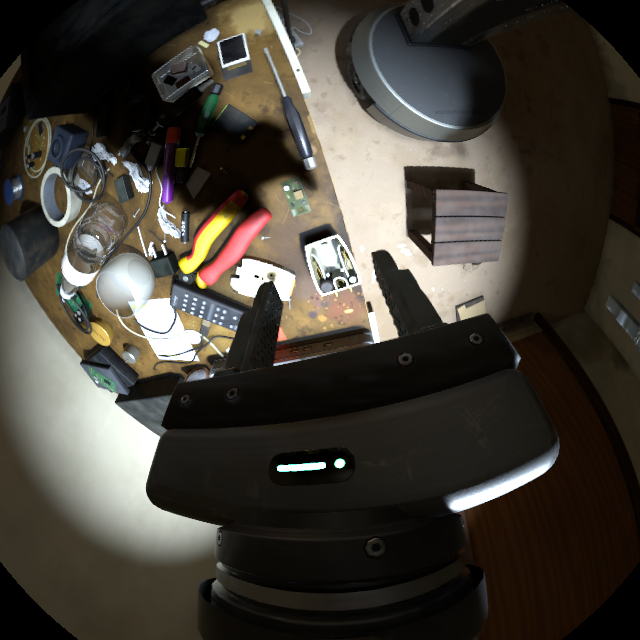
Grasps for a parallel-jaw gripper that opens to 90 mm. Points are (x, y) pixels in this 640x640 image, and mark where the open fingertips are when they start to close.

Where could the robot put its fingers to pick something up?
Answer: [[286, 202], [303, 178]]

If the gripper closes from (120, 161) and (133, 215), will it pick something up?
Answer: Yes

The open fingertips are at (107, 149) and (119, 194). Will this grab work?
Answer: No

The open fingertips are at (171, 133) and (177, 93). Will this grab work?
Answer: No

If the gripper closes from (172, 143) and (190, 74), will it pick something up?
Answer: No

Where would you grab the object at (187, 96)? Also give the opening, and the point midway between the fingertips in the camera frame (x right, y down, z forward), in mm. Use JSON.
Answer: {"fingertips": [[174, 96], [188, 118]], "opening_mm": 37, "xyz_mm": [-143, -220, 150]}

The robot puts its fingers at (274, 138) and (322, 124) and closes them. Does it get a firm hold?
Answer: Yes

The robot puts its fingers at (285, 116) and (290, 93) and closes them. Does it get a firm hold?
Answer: No

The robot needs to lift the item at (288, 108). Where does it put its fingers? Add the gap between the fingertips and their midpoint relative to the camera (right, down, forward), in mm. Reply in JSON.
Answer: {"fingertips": [[272, 111], [306, 100]], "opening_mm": 35, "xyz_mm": [-30, -205, 165]}

